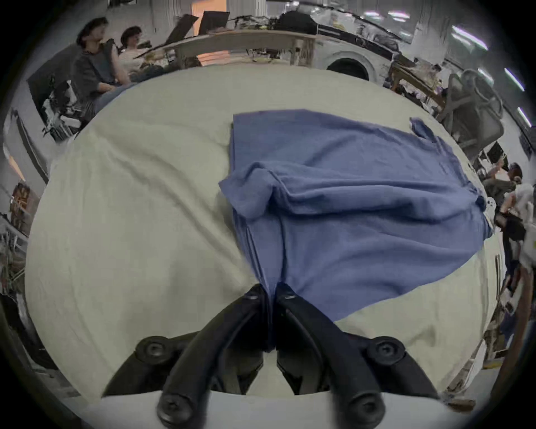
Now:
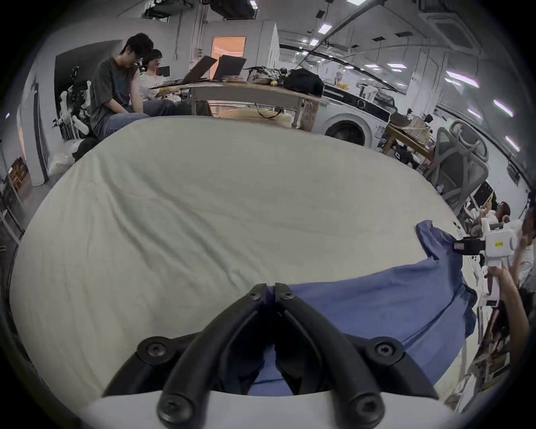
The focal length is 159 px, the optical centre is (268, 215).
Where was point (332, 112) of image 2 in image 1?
[329, 50]
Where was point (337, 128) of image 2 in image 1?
[338, 69]
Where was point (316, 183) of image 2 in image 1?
[315, 96]
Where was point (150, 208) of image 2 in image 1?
[144, 135]
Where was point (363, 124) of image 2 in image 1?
[364, 61]
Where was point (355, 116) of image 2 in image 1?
[355, 54]
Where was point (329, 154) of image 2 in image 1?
[329, 80]
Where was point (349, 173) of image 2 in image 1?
[352, 94]
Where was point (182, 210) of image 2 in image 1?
[174, 127]
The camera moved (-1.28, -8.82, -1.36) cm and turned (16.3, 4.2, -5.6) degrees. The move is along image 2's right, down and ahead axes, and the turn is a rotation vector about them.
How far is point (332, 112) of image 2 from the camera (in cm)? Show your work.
In image 1: (329, 50)
Lens distortion: too large to triangulate
Depth by eye ~ 89.8 cm
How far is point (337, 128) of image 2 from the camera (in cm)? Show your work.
In image 1: (338, 69)
Lens distortion: too large to triangulate
Depth by eye ~ 100.2 cm
